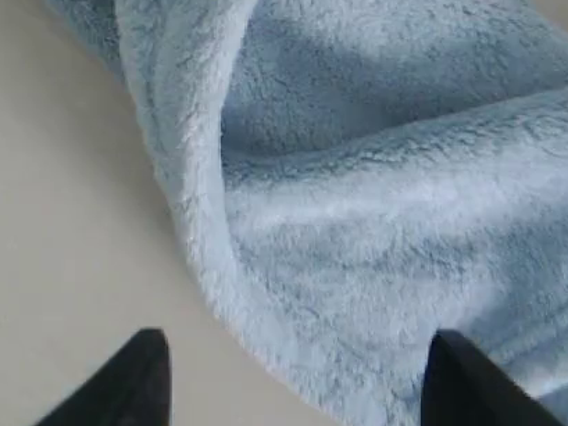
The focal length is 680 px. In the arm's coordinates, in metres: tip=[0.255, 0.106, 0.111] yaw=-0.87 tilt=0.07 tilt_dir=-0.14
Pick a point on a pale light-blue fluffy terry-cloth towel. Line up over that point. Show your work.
Pale light-blue fluffy terry-cloth towel: pixel (396, 160)
Spot straight below the gripper: (284, 211)
Offset right in the picture ≈ 0.033 m
Offset up in the picture ≈ 0.016 m
Picture right, in the arm's axes = (cos(yaw), sin(yaw)) = (cos(-0.87), sin(-0.87)) = (0.645, -0.764)
Picture up, in the arm's axes = (-sin(yaw), cos(yaw)) = (0.764, 0.645)
Move = offset right × picture right + offset up × picture up = 0.033 × (0.645, -0.764) + 0.016 × (0.764, 0.645) = (0.034, -0.015) m
Target = tip + move = (0.255, 0.106) + (0.034, -0.015) = (0.289, 0.091) m
Length of the move = √(0.034² + (-0.015)²) = 0.037 m
Lined up before the move (within 0.02 m)? 0.037 ≥ 0.02, so no
